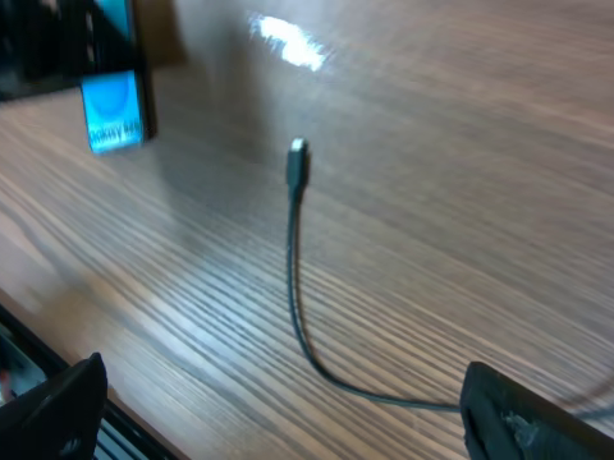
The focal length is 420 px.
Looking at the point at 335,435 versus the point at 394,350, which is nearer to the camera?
the point at 394,350

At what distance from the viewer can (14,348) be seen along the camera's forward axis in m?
0.40

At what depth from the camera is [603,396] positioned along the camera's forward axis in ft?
0.73

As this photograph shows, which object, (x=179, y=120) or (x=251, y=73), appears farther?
(x=179, y=120)

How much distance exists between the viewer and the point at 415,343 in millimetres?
262

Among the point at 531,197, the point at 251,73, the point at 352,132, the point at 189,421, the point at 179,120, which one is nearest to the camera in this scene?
the point at 531,197

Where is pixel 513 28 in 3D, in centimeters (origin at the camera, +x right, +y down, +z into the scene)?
(10.7, -10.5, 22.0)

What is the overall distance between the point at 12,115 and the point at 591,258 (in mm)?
500

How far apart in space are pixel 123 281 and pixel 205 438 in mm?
154

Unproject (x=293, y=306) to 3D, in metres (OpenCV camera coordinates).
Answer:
(-0.010, 0.054, 0.294)

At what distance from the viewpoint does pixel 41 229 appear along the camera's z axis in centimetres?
40.5

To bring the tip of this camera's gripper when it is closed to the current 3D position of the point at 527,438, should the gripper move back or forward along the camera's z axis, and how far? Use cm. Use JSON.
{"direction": "back", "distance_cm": 2.3}

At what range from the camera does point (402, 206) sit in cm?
25.4

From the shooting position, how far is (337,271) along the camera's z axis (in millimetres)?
277

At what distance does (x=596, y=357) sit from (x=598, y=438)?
0.20 metres

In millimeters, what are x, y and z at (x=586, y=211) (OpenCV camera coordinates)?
(141, -9, 217)

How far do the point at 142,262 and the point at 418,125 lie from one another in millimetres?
249

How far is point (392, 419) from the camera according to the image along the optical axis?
0.27 meters

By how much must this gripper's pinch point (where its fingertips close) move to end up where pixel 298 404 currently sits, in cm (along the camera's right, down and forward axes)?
(-0.1, 9.3, 20.8)

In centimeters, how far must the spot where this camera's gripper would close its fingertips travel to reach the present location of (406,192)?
18.0

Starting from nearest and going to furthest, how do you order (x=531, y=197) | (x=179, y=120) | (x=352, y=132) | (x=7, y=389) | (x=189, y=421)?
(x=531, y=197) < (x=352, y=132) < (x=179, y=120) < (x=189, y=421) < (x=7, y=389)

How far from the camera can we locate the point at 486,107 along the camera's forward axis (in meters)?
0.23

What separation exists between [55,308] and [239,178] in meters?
0.27

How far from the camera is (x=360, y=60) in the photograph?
25.4 cm

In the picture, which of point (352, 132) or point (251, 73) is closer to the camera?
point (352, 132)

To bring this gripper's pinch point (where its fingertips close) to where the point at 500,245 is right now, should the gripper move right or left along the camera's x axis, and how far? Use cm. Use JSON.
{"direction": "right", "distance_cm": 11.2}

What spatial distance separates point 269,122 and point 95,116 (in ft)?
0.53
